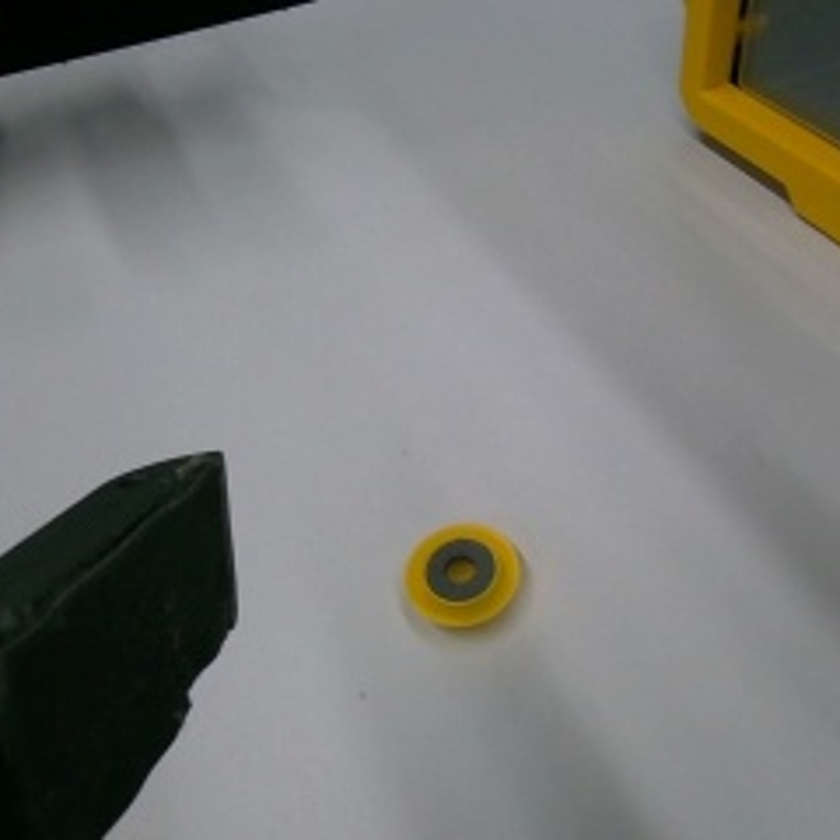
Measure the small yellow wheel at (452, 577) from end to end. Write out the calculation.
Actual span: about 2.9 cm
Edge pixels: (407, 577), (519, 577)
Span in pixels = 519 - 407 = 112 px
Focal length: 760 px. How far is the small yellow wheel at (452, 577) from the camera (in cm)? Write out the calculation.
Distance = focal length * actual span / span in pixels = 760 * 2.9 / 112 = 19.7 cm
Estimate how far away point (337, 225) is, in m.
0.308
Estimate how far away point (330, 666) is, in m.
0.187
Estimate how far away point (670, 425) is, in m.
0.231
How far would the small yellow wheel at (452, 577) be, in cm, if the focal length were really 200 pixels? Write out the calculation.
Distance = focal length * actual span / span in pixels = 200 * 2.9 / 112 = 5.2 cm
